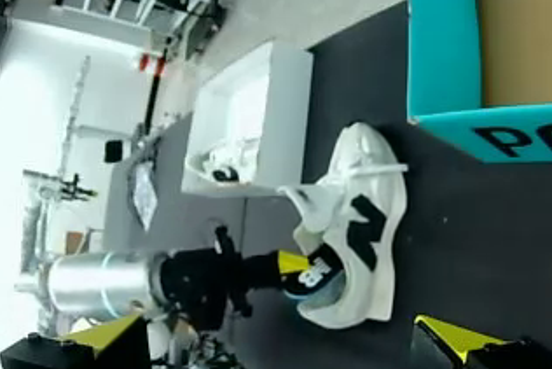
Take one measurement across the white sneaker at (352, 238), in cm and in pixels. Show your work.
Actual size ≈ 25.3 cm
Edges: (337, 140), (365, 318)
Size in pixels = √((365 − 337)² + (318 − 140)²) = 180 px
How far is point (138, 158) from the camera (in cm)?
168.2
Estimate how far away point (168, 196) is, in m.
1.364
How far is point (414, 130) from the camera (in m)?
0.491
